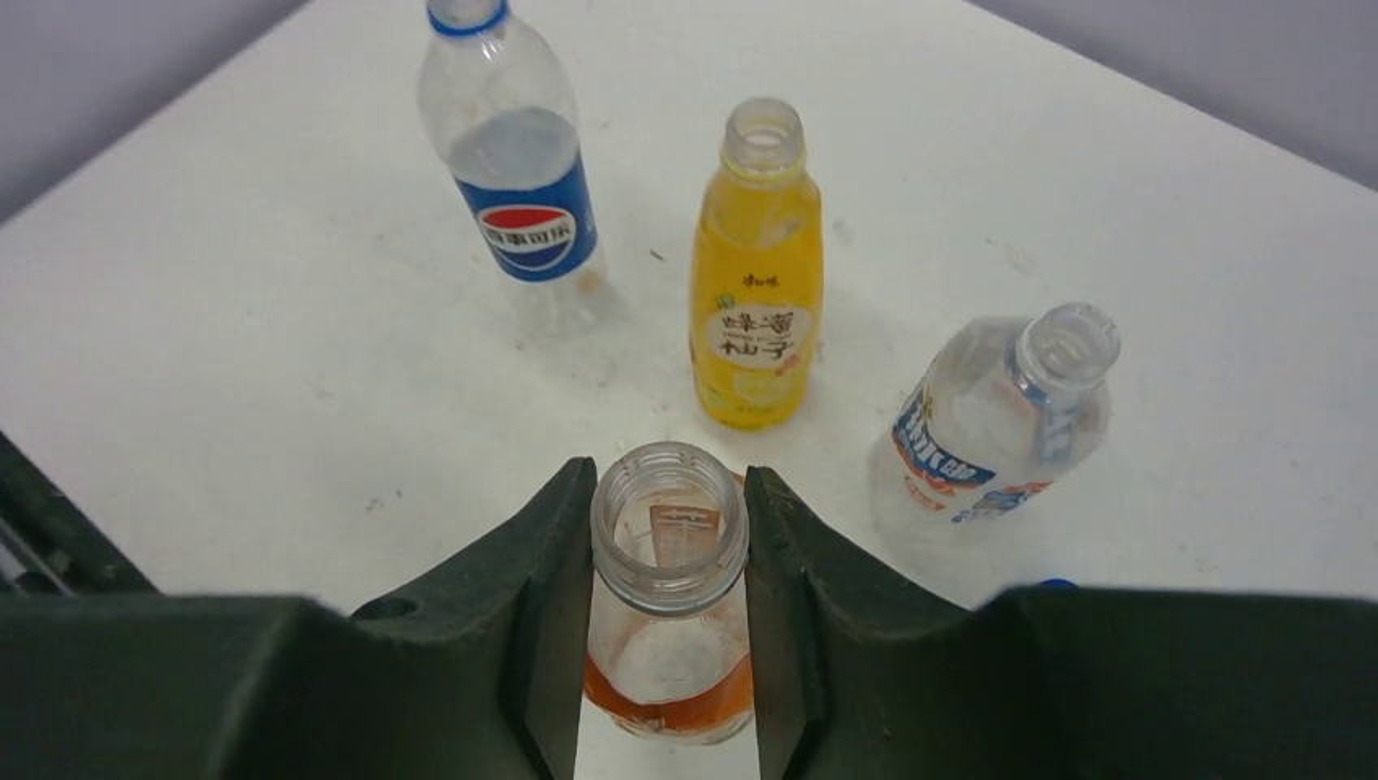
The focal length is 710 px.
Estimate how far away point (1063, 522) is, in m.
0.41
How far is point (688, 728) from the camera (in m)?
0.16
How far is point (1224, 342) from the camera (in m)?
0.45
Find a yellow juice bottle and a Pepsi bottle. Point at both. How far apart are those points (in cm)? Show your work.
Yellow juice bottle: at (758, 242), depth ~ 27.7 cm
Pepsi bottle: at (494, 96), depth ~ 28.7 cm
Gap across the image ~ 12.3 cm
Depth gap = 28.7 - 27.7 = 1.0 cm
Distance = sqrt(gap across the image**2 + depth gap**2) = sqrt(12.3**2 + 1.0**2) = 12.3 cm
